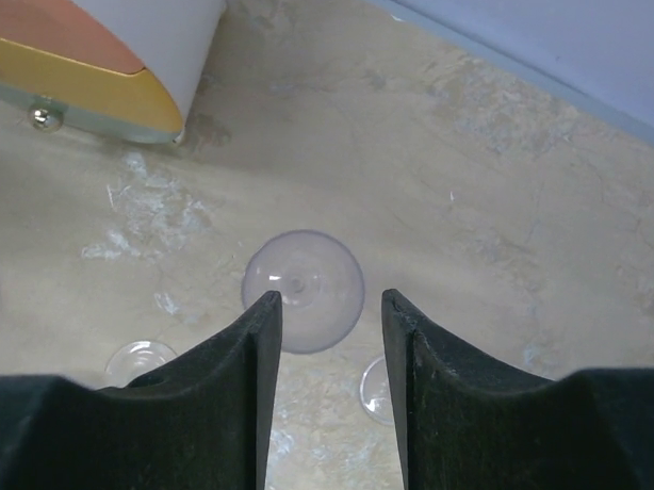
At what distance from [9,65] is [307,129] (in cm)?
22.8

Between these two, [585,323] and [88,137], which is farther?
[585,323]

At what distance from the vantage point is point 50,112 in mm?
313

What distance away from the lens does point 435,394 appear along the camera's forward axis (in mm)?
66

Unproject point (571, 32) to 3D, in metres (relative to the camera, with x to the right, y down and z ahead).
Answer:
(0.227, -0.198, 0.384)

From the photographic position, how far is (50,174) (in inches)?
14.72

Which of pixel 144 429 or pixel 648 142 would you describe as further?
pixel 648 142

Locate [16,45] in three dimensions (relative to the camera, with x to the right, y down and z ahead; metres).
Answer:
(-0.154, -0.099, 0.209)

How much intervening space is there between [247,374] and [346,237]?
1.015 feet

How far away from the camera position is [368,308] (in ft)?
1.286

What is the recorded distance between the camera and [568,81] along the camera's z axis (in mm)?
431

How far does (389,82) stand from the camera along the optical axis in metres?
0.410

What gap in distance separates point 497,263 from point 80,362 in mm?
397

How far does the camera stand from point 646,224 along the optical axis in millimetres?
426

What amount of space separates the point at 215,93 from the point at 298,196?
0.124 metres

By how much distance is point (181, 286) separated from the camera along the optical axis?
37.8cm
